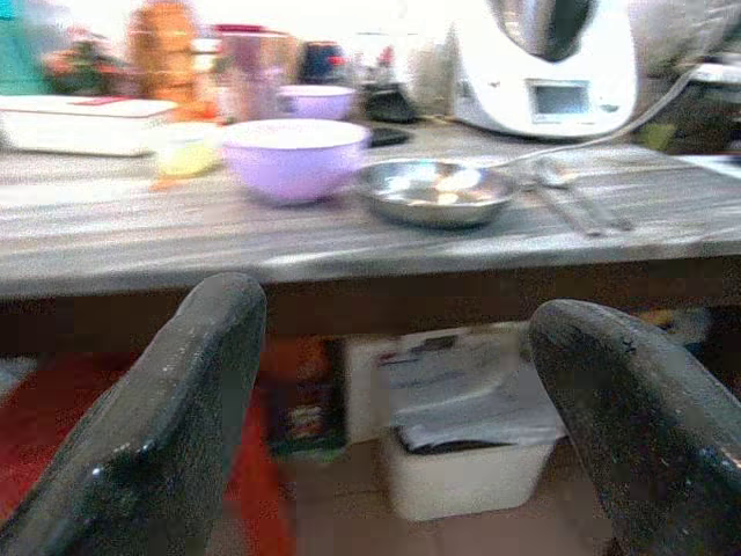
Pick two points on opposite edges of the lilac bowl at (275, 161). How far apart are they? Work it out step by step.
True span ≈ 12.6 cm
Opposite edges: (226, 161), (361, 161)
Span in pixels = 361 - 226 = 135 px
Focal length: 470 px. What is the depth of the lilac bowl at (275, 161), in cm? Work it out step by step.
Depth = focal length * true span / span in pixels = 470 * 12.6 / 135 = 43.9 cm
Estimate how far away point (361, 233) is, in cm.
40.2
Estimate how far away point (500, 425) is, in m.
0.84
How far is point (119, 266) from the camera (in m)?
0.34
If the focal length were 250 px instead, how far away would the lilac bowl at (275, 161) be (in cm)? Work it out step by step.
Depth = focal length * true span / span in pixels = 250 * 12.6 / 135 = 23.3 cm
